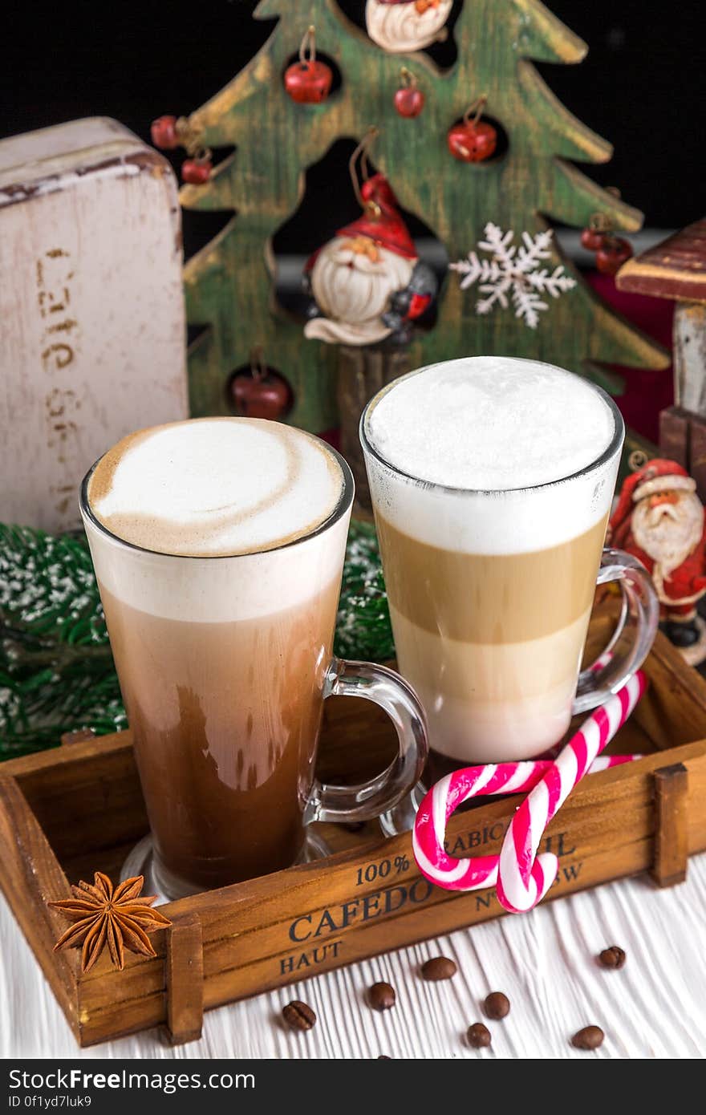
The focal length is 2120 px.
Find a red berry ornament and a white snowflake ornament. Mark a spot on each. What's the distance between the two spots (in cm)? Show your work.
Red berry ornament: at (308, 75), depth ≈ 77.8 cm
White snowflake ornament: at (513, 273), depth ≈ 81.9 cm
Offset across the image ≈ 10.3 cm
Depth offset = 81.9 - 77.8 = 4.1 cm
Distance = √(offset across the image² + depth offset²) = √(10.3² + 4.1²) = 11.1 cm
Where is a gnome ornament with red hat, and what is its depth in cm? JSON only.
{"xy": [369, 274], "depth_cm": 79.9}
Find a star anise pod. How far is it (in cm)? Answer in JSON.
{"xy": [109, 920], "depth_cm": 60.2}
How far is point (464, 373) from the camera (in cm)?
64.1
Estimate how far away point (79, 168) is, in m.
0.765
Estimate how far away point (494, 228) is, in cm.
80.9
